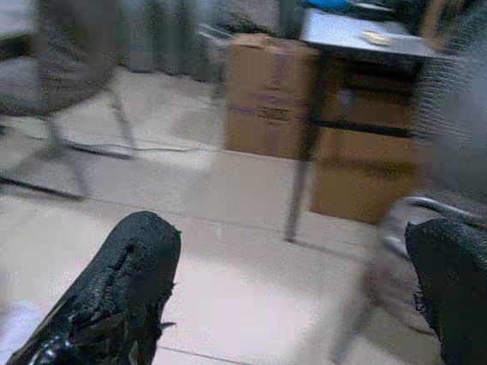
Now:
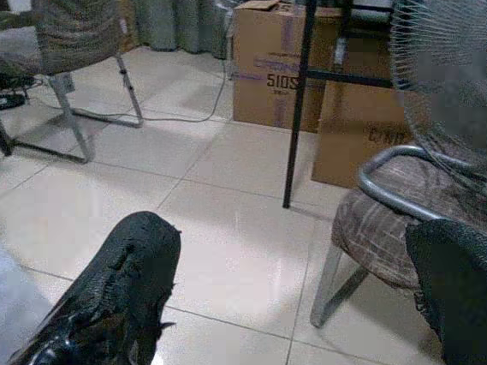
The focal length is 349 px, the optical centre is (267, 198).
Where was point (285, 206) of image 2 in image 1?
[288, 239]
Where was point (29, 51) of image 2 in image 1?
[25, 92]
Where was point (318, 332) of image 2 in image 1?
out of view
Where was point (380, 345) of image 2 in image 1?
out of view
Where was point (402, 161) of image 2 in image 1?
[418, 212]
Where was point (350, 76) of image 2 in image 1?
[356, 124]
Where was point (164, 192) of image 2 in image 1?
hidden
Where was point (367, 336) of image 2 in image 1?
out of view
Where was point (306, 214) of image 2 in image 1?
[310, 247]
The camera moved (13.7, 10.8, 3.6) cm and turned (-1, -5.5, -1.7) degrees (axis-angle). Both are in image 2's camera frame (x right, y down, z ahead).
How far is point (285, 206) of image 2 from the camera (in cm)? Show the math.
In image 1: (288, 239)
Lens distortion: small
Corrected for the turn = (288, 239) rotated by (1, 5.5, 1.7) degrees = (321, 234)
Shift in x = 321 − 285 = 36 px
Pixels from centre = 321 − 267 = 54 px
Depth = (focal length × move right − pixels from centre × move ahead) ÷ shift = (349 × 13.7 − 54 × 3.6) ÷ 36 = (4781.3 − 194.4) ÷ 36 = 4586.9 ÷ 36 = 127.4 cm
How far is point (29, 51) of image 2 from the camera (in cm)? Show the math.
In image 1: (25, 92)
Lens distortion: small
Corrected for the turn = (25, 92) rotated by (1, 5.5, 1.7) degrees = (74, 85)
Shift in x = 74 − 29 = 45 px
Pixels from centre = 74 − 267 = -193 px
Depth = (focal length × move right − pixels from centre × move ahead) ÷ shift = (349 × 13.7 − (-193) × 3.6) ÷ 45 = (4781.3 − (-694.8)) ÷ 45 = 5476.1 ÷ 45 = 121.7 cm
